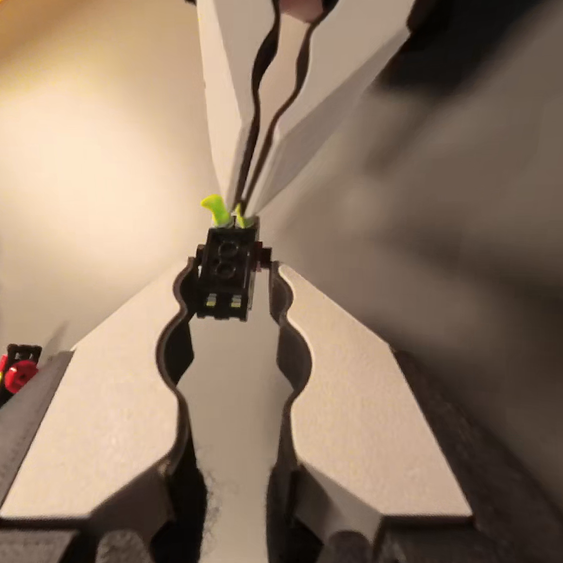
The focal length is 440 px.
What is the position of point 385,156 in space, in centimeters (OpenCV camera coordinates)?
(4.1, -5.0, 18.8)

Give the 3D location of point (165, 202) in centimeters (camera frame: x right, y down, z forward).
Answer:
(-5.9, -3.8, 21.5)

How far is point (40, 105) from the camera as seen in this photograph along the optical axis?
0.278 metres

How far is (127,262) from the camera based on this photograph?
8.20 inches

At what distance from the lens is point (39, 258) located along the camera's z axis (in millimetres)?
228

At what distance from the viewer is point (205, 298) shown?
5.22 inches

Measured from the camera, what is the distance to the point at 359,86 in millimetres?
126

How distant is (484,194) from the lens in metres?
0.169

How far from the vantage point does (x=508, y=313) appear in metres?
0.152

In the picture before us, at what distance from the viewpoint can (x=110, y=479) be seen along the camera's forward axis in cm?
6.3

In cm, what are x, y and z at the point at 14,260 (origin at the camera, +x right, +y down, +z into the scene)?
(-15.2, -1.0, 23.4)

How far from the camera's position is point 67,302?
21.1 cm
